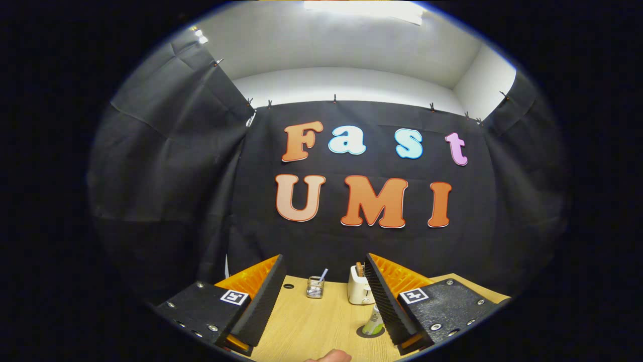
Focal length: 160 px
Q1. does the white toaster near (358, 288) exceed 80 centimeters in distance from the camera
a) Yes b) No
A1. b

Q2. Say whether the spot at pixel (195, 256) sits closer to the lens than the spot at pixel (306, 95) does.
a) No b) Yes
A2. b

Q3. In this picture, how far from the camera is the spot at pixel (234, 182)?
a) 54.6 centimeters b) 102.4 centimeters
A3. b

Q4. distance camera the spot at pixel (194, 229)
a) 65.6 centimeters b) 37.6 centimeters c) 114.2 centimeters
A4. a

